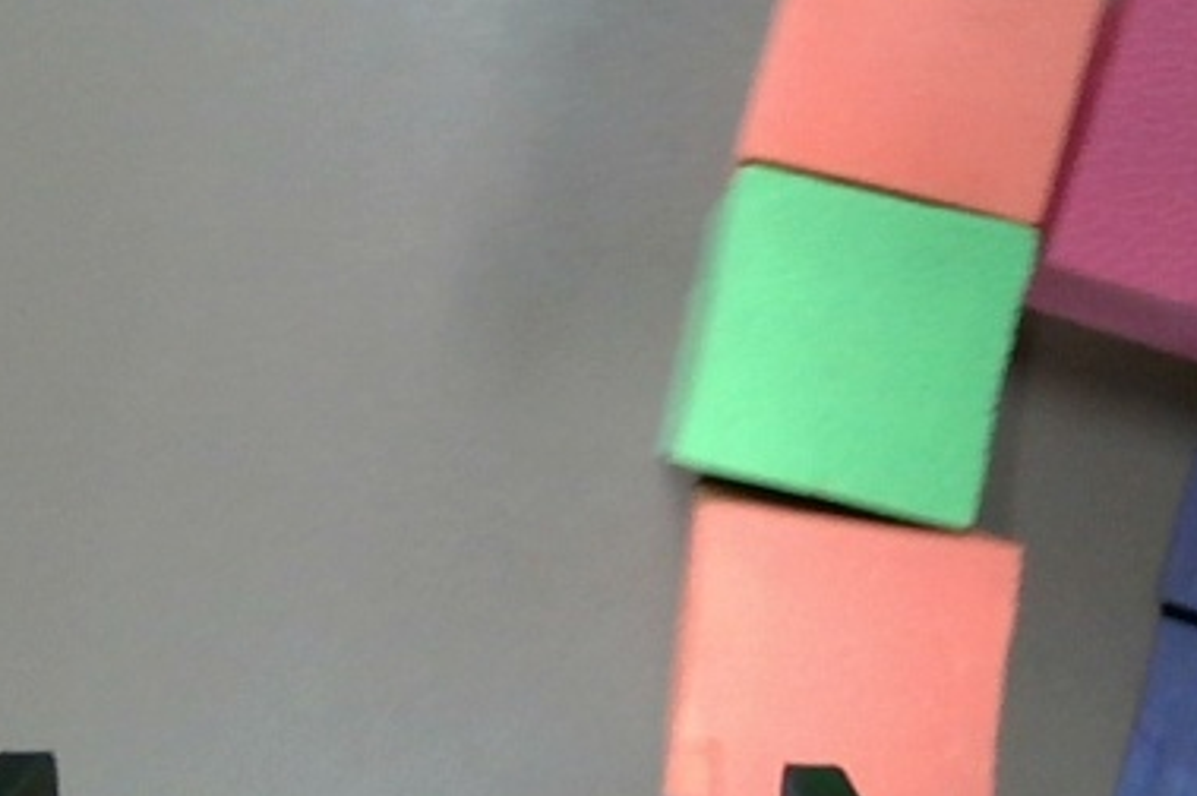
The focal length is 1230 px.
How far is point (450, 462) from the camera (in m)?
0.308
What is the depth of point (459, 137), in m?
0.310
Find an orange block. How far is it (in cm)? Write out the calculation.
Position in the image: (936, 20)
Opposite edges: (778, 6), (1080, 73)
Size in the image = sqrt((1080 - 778)^2 + (73 - 6)^2) = 309 px
Physical size ≈ 6.0 cm
Depth = focal length * physical size / size in the image = 1230 * 6.0 / 309 = 23.9 cm
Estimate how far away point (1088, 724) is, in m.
0.287
